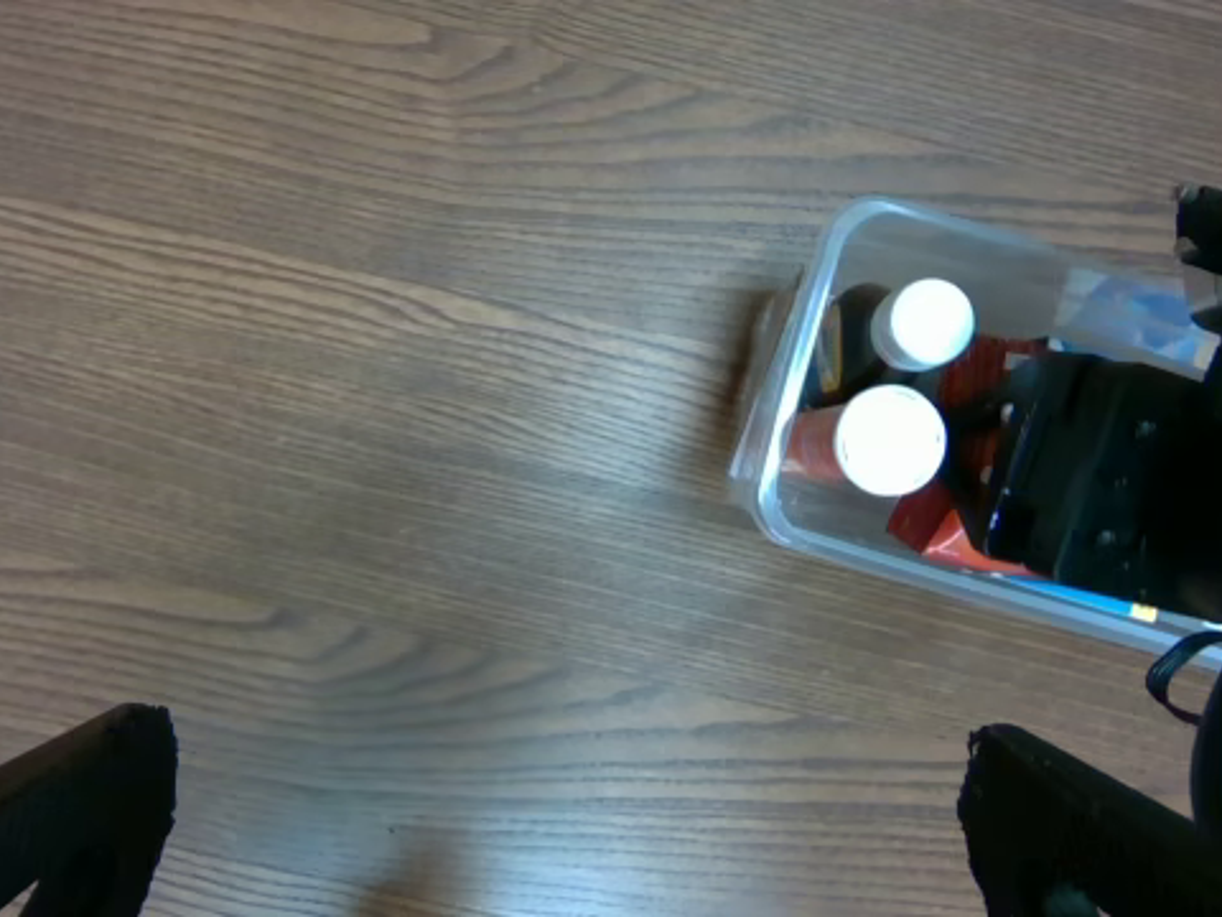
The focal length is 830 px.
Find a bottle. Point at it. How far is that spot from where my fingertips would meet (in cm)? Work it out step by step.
Where the fingertips would meet: at (558, 753), depth ≈ 9.5 cm
Bottle: at (864, 444), depth ≈ 26.0 cm
Forward = object depth − fingertip depth = 26.0 − 9.5 = 16.5 cm
Right of the fingertips ≈ 9.4 cm
Down from the fingertips ≈ -3.9 cm
Total distance = √(forward² + right² + down²) = √(16.5² + 9.4² + (-3.9)²) = 19.4 cm
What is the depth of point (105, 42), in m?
0.38
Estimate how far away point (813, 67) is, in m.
0.40
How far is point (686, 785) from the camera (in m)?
0.40
